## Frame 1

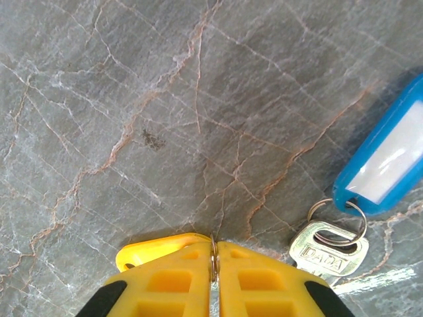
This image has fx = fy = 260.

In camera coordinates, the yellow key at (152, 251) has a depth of 10.7 cm.
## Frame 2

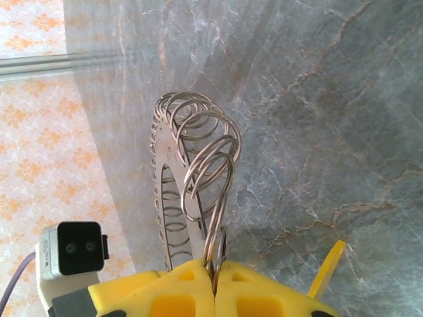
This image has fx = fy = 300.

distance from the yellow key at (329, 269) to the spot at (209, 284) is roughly 7.4 cm
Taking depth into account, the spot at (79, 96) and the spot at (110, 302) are 75.9 cm apart.
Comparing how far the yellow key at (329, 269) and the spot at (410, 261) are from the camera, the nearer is the spot at (410, 261).
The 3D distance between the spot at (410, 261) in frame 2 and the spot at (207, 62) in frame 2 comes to 14.0 cm.
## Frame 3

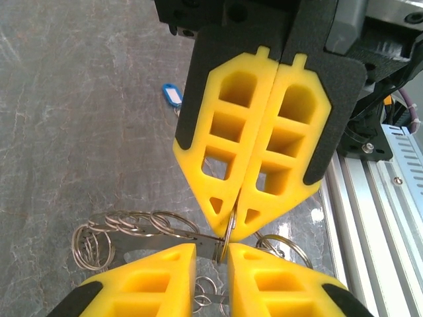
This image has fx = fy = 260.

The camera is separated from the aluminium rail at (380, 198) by 29.7 cm.
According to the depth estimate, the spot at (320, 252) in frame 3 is 25.1 cm from the camera.
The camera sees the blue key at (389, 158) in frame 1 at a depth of 7.2 cm.
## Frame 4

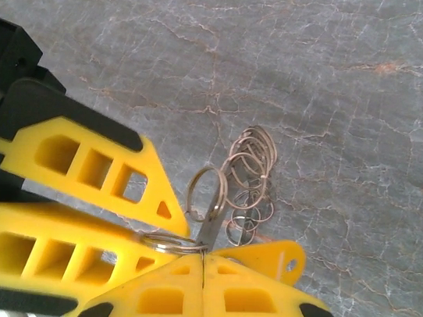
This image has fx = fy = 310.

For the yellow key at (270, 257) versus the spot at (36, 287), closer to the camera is the spot at (36, 287).
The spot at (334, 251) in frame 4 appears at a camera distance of 21.5 cm.
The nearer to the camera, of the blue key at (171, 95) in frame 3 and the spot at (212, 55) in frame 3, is the spot at (212, 55) in frame 3.
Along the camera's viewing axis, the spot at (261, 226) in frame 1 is 9.5 cm out.
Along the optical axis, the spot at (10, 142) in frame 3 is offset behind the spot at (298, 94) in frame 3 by 20.0 cm.
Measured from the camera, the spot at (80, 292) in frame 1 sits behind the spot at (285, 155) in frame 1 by 4.8 cm.
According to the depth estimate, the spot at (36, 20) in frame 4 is 41.8 cm from the camera.
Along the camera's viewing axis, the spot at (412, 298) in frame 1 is 9.1 cm out.
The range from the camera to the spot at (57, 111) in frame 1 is 9.7 cm.
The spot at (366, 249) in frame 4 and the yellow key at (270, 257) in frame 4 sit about 13.2 cm from each other.
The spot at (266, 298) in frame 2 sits 7.0 cm from the camera.
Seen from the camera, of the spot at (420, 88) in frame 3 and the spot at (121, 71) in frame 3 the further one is the spot at (420, 88) in frame 3.
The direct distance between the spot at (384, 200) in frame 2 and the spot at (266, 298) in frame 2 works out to 5.8 cm.
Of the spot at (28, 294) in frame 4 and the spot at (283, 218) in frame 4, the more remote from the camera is the spot at (283, 218) in frame 4.
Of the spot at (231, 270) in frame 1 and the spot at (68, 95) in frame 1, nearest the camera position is the spot at (231, 270) in frame 1.
